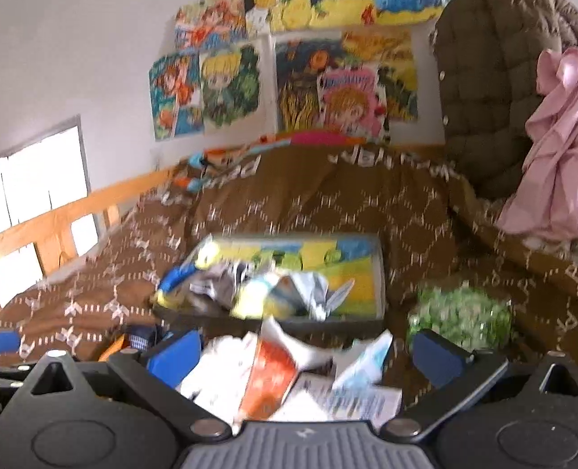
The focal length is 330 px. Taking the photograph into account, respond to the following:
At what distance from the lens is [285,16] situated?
1089mm

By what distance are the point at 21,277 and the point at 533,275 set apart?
947 mm

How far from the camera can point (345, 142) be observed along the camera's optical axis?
0.875 m

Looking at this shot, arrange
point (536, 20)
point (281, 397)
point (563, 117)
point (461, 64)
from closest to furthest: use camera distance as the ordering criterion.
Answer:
point (281, 397), point (563, 117), point (536, 20), point (461, 64)

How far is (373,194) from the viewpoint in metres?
0.726

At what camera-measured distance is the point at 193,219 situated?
30.23 inches

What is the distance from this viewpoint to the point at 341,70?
111.9cm

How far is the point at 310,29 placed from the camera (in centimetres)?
109.3

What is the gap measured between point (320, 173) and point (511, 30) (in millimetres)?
619

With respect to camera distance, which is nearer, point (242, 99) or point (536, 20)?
point (536, 20)

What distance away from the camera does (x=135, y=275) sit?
1.748 ft

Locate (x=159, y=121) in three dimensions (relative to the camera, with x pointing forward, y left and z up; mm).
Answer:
(1323, 569, 496)

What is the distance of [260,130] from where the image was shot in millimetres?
1252

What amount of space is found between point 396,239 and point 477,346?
323 mm

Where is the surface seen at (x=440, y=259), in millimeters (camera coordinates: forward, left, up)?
(541, -265, -43)

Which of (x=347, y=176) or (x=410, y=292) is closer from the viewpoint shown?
(x=410, y=292)

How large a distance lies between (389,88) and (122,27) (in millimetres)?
1250

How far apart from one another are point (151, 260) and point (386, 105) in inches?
38.06

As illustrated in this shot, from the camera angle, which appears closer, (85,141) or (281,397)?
(281,397)

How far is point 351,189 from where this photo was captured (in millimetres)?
752

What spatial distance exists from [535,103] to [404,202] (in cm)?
38.3

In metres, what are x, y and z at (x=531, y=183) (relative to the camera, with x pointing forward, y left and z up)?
(0.468, -0.424, 0.096)

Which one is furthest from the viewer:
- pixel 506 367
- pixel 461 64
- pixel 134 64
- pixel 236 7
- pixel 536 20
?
pixel 134 64
